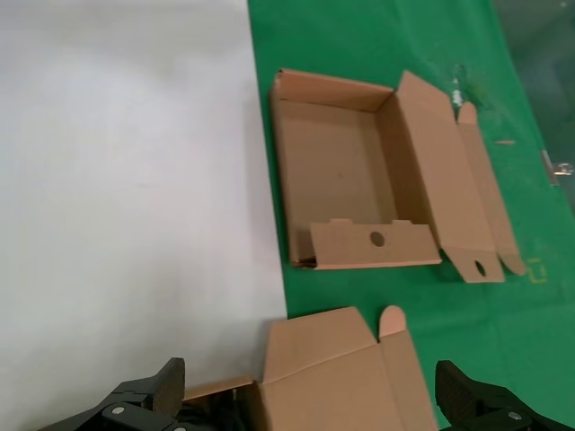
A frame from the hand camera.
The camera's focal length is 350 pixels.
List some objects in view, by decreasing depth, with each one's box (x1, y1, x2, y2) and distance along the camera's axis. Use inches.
open cardboard box: [270, 69, 526, 282]; 19.8 in
open cardboard box: [184, 306, 438, 431]; 13.7 in

